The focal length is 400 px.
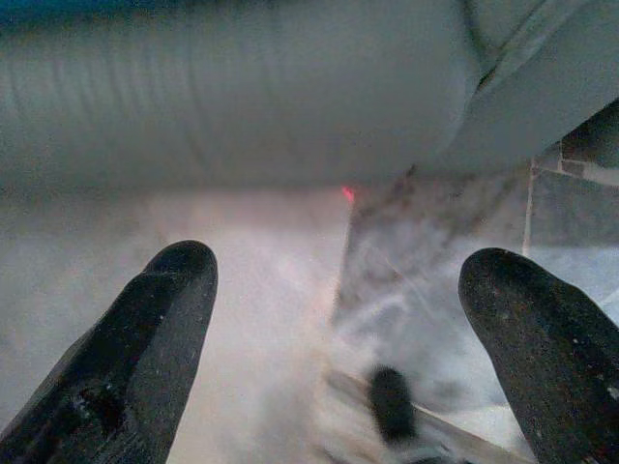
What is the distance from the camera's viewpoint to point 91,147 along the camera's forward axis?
0.425 meters

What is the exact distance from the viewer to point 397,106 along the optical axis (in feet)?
1.148

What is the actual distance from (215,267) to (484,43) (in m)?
0.284

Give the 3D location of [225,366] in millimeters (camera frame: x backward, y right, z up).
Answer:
(-699, -154, -241)

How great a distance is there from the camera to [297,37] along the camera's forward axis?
323 millimetres

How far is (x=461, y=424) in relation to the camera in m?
0.627

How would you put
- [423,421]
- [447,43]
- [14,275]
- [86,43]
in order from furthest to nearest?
[14,275], [423,421], [86,43], [447,43]

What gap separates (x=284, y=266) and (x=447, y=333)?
0.304 metres

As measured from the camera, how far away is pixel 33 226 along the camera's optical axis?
865mm

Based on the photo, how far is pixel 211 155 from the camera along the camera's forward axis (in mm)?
427

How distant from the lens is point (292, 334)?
0.694 metres

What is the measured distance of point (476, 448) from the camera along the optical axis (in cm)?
61.7

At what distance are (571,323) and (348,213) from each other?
661 mm

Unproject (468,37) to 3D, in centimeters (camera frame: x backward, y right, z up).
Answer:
(-29.8, 11.9, 14.8)

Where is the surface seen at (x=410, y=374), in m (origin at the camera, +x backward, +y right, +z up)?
(-0.655, 0.164, -0.239)

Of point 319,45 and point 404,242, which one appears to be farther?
point 404,242

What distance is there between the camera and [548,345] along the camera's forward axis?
0.070 m

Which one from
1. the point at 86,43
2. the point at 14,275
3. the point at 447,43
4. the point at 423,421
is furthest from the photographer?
the point at 14,275

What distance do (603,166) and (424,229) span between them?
317 mm

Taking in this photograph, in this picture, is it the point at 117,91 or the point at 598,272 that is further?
the point at 598,272

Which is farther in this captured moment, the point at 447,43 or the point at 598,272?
the point at 598,272

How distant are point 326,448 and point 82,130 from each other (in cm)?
58.8

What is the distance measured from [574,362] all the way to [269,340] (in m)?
0.667
